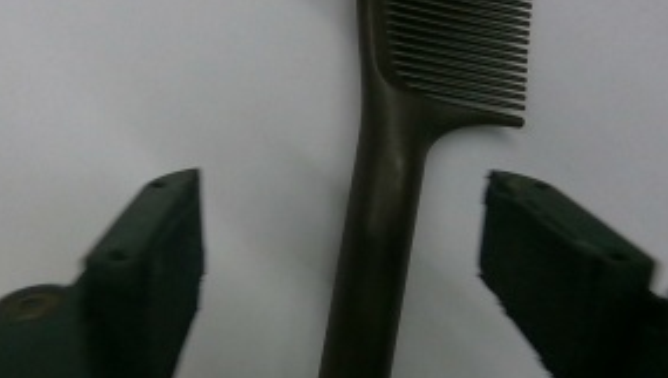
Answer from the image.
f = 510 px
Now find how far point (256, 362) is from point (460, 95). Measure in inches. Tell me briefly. The segment joining point (460, 95) and point (256, 362) has a length of 3.7 inches.
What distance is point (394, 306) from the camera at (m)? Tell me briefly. Point (394, 306) appears at a camera distance of 0.138 meters.
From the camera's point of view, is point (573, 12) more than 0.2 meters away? No.
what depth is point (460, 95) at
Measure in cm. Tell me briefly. Point (460, 95) appears at a camera distance of 14.3 centimeters.
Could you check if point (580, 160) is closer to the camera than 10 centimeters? No.
